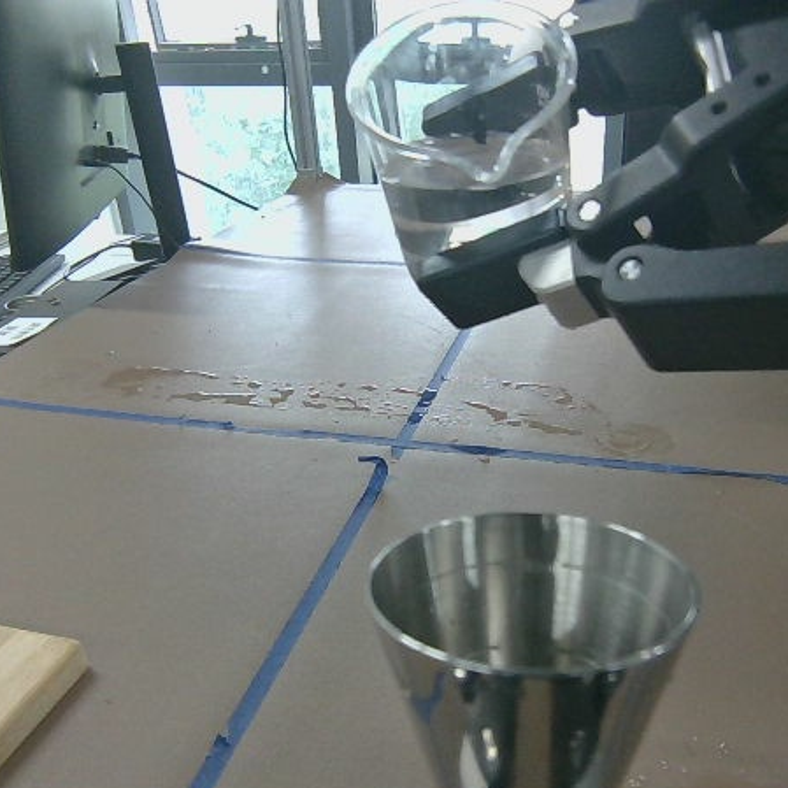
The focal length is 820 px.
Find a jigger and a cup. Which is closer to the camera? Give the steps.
Jigger: at (534, 630), depth ≈ 22.5 cm
Cup: at (460, 92), depth ≈ 18.5 cm
Compare the depths: 18.5 < 22.5
Closer: cup
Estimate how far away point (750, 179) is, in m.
0.164
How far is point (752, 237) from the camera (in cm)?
17.5
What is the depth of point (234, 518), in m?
0.505
